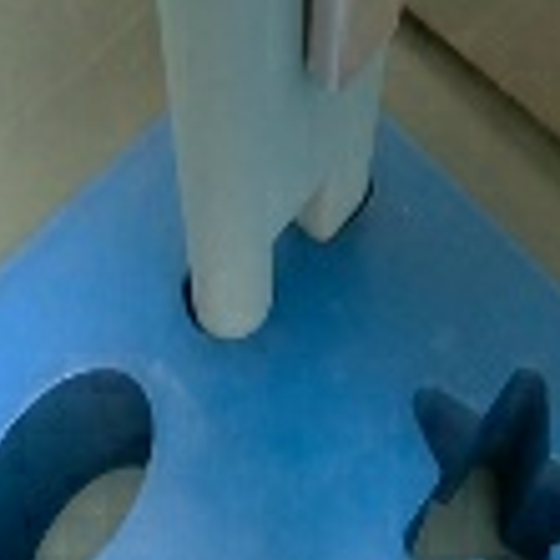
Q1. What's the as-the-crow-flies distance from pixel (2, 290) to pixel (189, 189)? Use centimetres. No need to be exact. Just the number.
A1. 7

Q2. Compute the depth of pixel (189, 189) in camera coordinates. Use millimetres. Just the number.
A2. 162

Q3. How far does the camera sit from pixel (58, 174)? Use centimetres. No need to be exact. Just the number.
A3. 27

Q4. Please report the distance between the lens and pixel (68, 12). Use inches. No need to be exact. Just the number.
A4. 12

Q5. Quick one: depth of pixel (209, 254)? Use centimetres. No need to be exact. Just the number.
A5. 17

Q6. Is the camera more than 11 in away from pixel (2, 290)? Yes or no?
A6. No

